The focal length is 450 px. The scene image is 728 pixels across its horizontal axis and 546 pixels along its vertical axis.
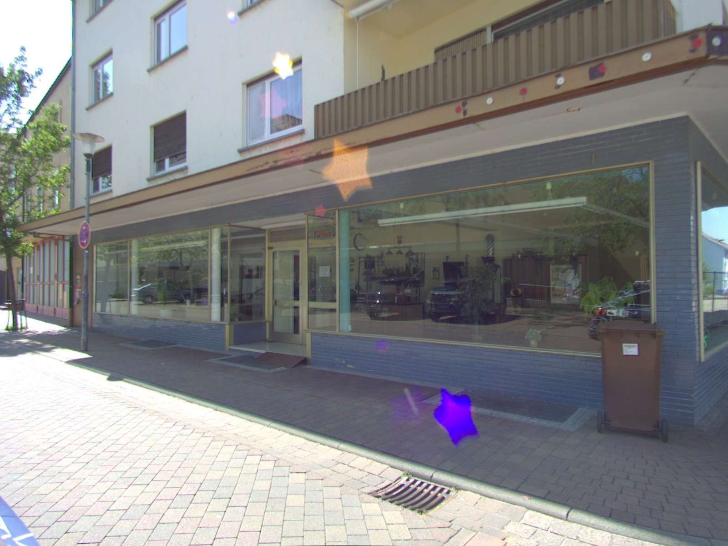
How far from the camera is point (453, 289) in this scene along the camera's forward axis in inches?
406

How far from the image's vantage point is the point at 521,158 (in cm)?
576

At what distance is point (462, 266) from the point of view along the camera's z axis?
10.3 meters

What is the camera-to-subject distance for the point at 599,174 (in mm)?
5481

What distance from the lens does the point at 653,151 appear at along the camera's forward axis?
496 cm

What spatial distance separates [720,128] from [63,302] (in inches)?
824

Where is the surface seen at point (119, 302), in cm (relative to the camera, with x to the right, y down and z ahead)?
(-756, 88, 1376)

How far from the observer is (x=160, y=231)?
11.3 meters

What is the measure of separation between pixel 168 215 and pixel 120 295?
4773 mm

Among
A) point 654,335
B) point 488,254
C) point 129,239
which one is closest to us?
point 654,335

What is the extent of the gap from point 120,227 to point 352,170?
8.72 m

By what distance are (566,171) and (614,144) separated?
0.54 m

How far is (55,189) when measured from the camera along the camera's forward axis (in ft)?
53.4

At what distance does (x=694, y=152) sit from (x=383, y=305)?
21.6 feet

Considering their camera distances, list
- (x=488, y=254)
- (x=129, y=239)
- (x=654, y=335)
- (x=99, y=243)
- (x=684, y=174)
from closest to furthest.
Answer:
(x=654, y=335), (x=684, y=174), (x=488, y=254), (x=129, y=239), (x=99, y=243)

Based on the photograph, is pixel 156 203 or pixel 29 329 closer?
pixel 156 203

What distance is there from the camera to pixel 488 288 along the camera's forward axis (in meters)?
9.94

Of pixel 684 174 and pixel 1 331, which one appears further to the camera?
pixel 1 331

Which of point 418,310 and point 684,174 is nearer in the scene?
point 684,174

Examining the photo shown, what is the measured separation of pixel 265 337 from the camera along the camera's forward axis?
1031cm

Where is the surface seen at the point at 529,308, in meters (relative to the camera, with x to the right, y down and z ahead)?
(3.95, 0.83, 11.00)

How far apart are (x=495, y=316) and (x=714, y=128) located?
214 inches

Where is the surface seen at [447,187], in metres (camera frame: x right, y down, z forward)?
(1.16, -1.16, 6.37)
